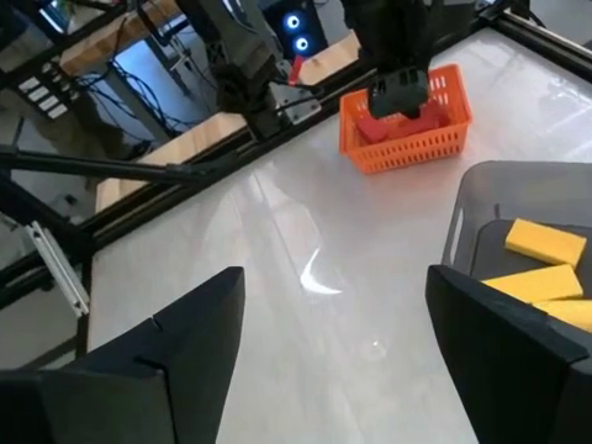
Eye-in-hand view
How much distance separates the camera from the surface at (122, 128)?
The camera is 180.0 cm from the surface at (122, 128).
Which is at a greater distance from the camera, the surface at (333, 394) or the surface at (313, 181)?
The surface at (313, 181) is further.
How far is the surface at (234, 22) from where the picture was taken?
Approximately 50.3 cm.
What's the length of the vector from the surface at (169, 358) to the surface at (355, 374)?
Somewhere around 35.2 cm.
